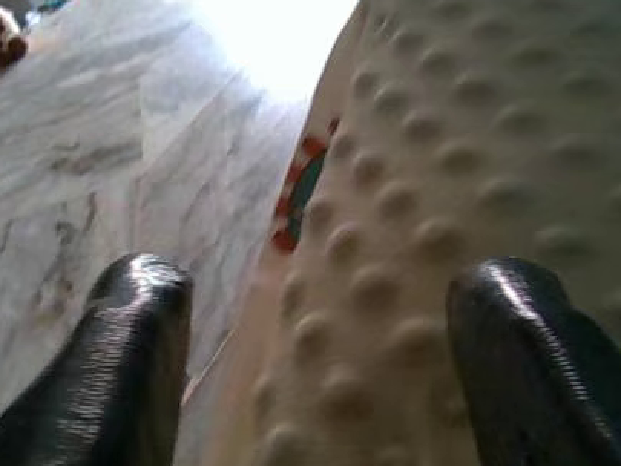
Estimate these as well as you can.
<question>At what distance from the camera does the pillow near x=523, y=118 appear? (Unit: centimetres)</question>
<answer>15.6 centimetres</answer>
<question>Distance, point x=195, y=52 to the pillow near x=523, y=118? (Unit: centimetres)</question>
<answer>113.3 centimetres</answer>
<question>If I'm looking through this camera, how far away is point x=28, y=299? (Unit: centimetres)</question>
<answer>84.4 centimetres</answer>
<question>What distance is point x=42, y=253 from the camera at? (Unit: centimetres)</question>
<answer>90.2 centimetres</answer>
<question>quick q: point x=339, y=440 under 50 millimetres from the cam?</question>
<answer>No</answer>
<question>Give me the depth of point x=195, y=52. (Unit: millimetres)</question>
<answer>1209 millimetres</answer>
